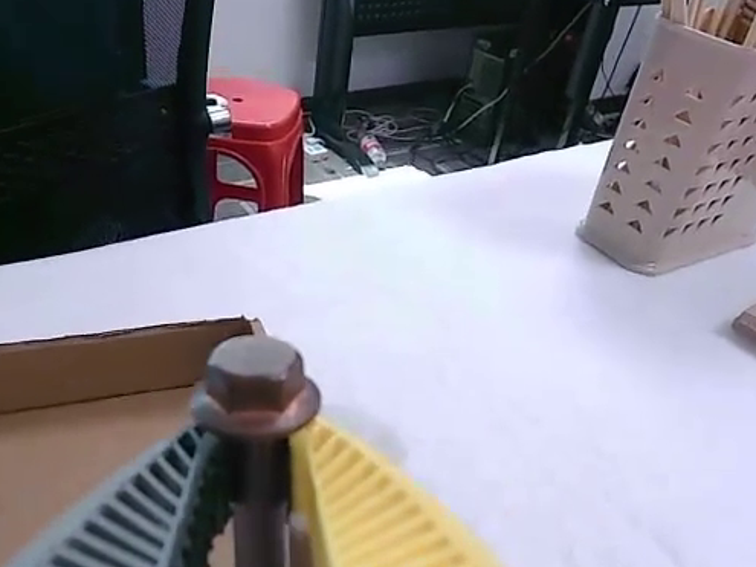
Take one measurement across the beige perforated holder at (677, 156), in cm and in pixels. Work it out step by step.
True span ≈ 15.1 cm
Edge pixels: (653, 272), (739, 47)
Apparent span = √((739 − 653)² + (272 − 47)²) = 241 px
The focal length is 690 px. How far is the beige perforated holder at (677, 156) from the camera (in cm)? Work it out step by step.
Distance from the camera = focal length × true span / apparent span = 690 × 15.1 / 241 = 43.2 cm
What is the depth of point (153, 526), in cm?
9.4
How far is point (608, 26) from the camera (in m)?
1.75
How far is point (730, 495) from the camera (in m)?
0.33
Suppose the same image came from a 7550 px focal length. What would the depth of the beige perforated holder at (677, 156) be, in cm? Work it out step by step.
Distance from the camera = focal length × true span / apparent span = 7550 × 15.1 / 241 = 473.0 cm
